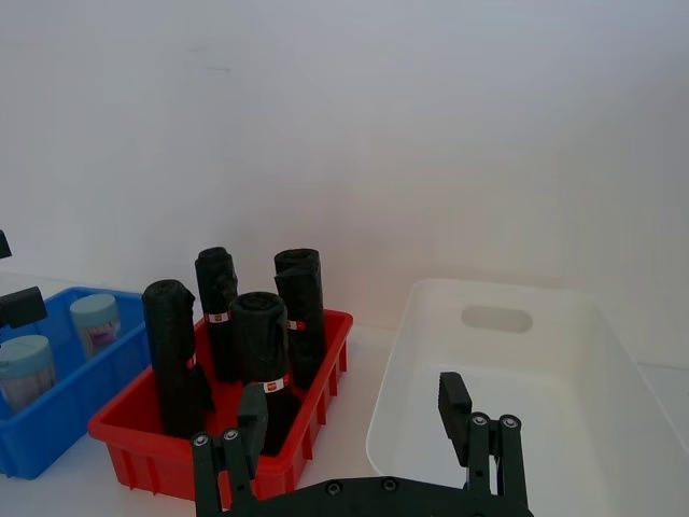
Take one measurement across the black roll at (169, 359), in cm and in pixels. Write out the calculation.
True size ≈ 3.6 cm
Opposite edges: (152, 363), (193, 355)
Size in pixels = √((193 − 152)² + (363 − 355)²) = 42 px
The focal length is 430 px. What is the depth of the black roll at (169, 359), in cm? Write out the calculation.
Depth = focal length × true size / size in pixels = 430 × 3.6 / 42 = 36.9 cm
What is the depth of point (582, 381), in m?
0.436
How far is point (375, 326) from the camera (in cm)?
62.3
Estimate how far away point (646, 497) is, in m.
0.298
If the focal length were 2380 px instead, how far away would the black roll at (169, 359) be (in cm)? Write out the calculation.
Depth = focal length × true size / size in pixels = 2380 × 3.6 / 42 = 204.0 cm
